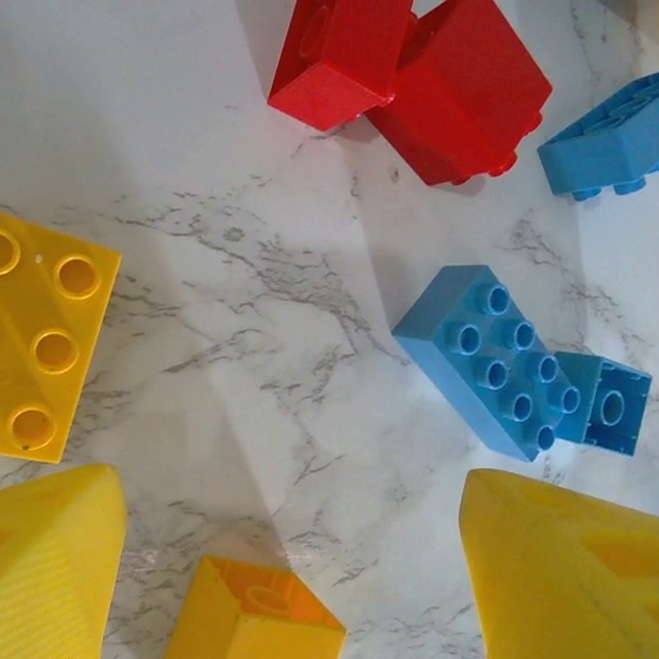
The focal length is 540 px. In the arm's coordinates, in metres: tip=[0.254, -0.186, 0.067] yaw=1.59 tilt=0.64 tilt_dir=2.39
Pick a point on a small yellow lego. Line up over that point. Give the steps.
Small yellow lego: pixel (256, 618)
Where the gripper would land: (195, 421)
Error right in the image ≈ 0.005 m
Error up in the image ≈ -0.040 m
Image right, in the arm's axes = (cos(yaw), sin(yaw)) = (cos(1.59), sin(1.59)) = (-0.019, 1.000)
Image up, in the arm's axes = (-sin(yaw), cos(yaw)) = (-1.000, -0.019)
Move = error right * image right + error up * image up = 0.005 * (-0.019, 1.000) + (-0.040) * (-1.000, -0.019) = (0.040, 0.006) m
New position = tip + move = (0.254, -0.186) + (0.040, 0.006) = (0.294, -0.180) m
Distance to move = sqrt(0.040^2 + 0.006^2) = 0.040 m
Lined up already (within 0.02 m)? 0.040 >= 0.02, so no
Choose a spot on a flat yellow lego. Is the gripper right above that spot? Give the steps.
Flat yellow lego: pixel (2, 330)
Where the gripper would land: (195, 421)
Error right in the image ≈ -0.045 m
Error up in the image ≈ 0.028 m
Image right, in the arm's axes = (cos(yaw), sin(yaw)) = (cos(1.59), sin(1.59)) = (-0.019, 1.000)
Image up, in the arm's axes = (-sin(yaw), cos(yaw)) = (-1.000, -0.019)
Move = error right * image right + error up * image up = -0.045 * (-0.019, 1.000) + 0.028 * (-1.000, -0.019) = (-0.027, -0.046) m
New position = tip + move = (0.254, -0.186) + (-0.027, -0.046) = (0.227, -0.232) m
Distance to move = sqrt((-0.027)^2 + (-0.046)^2) = 0.053 m
Lined up (within 0.02 m)? 0.053 >= 0.02, so no
